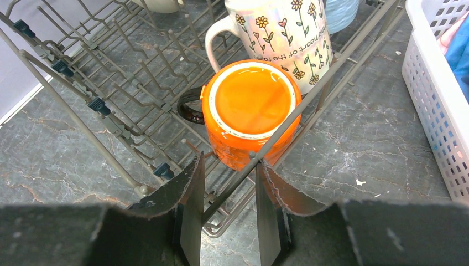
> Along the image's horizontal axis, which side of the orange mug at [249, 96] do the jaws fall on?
left
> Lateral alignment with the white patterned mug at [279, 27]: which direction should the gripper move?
right
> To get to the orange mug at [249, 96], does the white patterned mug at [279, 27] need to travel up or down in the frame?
down
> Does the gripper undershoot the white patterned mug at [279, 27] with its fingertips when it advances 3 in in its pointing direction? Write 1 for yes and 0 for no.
1
